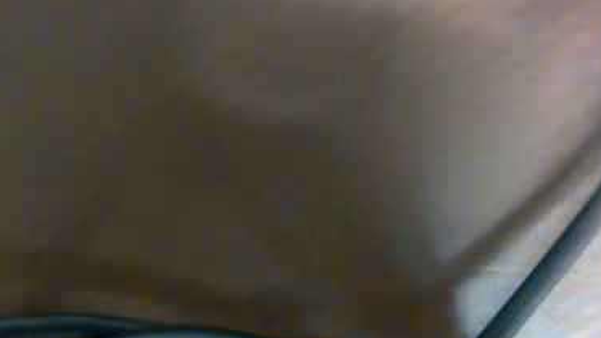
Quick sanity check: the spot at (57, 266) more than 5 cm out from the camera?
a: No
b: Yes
b: Yes
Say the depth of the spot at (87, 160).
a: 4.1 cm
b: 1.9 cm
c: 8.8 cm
c: 8.8 cm
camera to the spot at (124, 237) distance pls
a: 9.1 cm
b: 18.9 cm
a: 9.1 cm
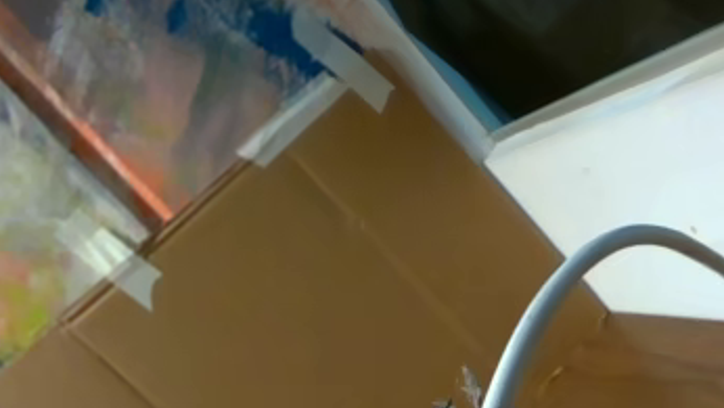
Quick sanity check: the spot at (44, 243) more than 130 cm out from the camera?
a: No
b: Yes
a: No
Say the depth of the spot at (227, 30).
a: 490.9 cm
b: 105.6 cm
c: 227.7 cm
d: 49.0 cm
b: 105.6 cm
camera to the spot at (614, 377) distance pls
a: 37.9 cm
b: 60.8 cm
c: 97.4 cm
c: 97.4 cm
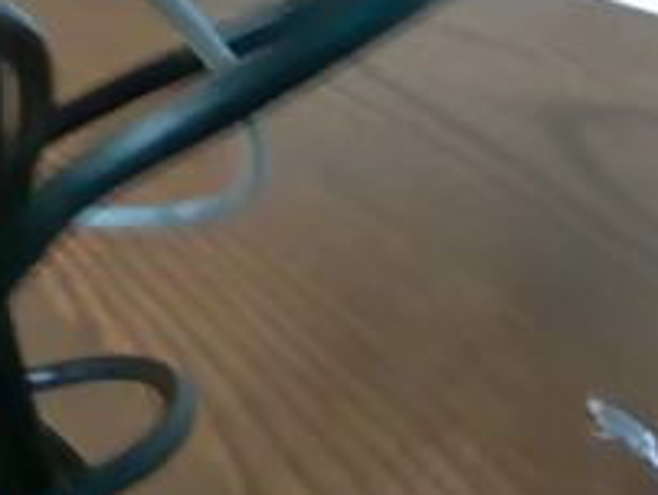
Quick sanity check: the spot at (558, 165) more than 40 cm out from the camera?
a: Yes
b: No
a: Yes
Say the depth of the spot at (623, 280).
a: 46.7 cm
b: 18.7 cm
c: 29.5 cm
a: 46.7 cm
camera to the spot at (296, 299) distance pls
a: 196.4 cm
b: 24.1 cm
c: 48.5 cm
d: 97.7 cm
c: 48.5 cm
